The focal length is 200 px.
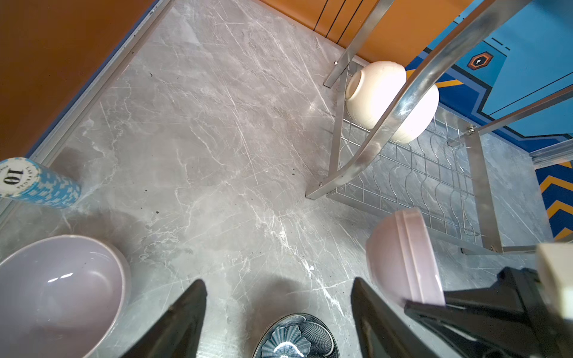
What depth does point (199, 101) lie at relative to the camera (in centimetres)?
35.7

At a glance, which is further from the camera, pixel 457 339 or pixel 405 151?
pixel 405 151

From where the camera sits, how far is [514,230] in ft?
1.675

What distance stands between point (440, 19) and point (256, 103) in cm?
46.3

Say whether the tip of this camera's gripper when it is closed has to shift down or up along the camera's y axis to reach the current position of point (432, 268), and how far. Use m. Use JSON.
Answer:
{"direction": "down", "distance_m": 0.028}

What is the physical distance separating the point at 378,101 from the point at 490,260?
445 millimetres

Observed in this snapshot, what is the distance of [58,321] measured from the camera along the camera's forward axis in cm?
22.5

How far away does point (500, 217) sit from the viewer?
0.508 metres

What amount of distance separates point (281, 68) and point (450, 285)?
0.544 m

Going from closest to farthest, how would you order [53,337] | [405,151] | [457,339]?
1. [457,339]
2. [53,337]
3. [405,151]

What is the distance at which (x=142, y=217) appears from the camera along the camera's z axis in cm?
27.9

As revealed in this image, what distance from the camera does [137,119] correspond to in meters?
0.317

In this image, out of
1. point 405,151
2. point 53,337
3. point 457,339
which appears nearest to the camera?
point 457,339

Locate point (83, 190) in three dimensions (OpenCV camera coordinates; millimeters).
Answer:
(-263, 18, 268)

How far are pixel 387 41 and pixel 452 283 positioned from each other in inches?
21.49

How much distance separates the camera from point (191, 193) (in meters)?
0.308

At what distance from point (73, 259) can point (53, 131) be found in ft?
0.615

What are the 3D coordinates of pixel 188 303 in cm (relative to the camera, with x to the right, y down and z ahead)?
(-3.6, 4.6, 7.8)

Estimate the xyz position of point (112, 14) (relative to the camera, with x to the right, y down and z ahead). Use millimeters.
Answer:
(-284, -256, 338)

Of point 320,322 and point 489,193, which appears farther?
point 489,193

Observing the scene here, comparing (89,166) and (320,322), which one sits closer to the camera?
(320,322)

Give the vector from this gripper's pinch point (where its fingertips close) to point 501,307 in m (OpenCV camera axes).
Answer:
(0.178, 0.049, 0.066)

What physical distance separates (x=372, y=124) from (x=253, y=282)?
0.322 m

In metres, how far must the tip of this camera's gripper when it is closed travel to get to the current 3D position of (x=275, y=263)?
0.232

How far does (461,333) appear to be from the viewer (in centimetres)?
17.8

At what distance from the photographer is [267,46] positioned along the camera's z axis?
448mm

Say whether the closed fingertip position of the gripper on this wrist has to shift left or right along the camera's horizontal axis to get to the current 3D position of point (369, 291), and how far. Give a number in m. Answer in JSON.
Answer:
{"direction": "right", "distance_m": 0.036}
